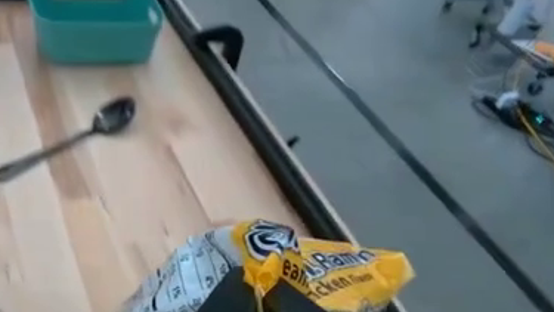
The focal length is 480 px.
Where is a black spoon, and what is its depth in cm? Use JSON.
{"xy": [115, 114], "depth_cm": 51.5}
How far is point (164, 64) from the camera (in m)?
0.63
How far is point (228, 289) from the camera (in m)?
0.09
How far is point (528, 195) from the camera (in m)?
2.16
